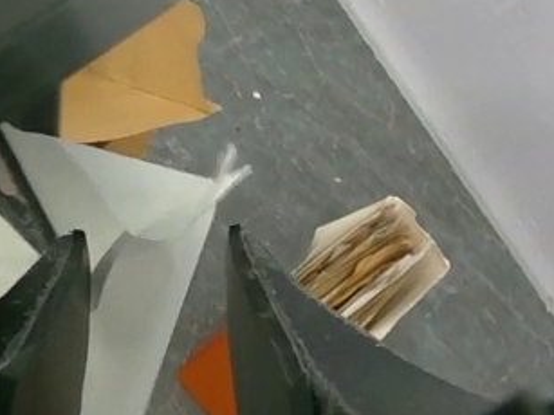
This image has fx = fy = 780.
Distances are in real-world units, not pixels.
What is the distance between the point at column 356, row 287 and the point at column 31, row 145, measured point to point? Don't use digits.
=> thirty-four centimetres
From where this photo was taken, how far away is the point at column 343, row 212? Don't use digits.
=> sixty-five centimetres
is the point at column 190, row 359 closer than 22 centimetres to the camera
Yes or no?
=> no
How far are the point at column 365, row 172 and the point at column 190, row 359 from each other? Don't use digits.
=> twenty-five centimetres
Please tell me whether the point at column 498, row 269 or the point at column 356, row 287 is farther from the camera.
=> the point at column 498, row 269
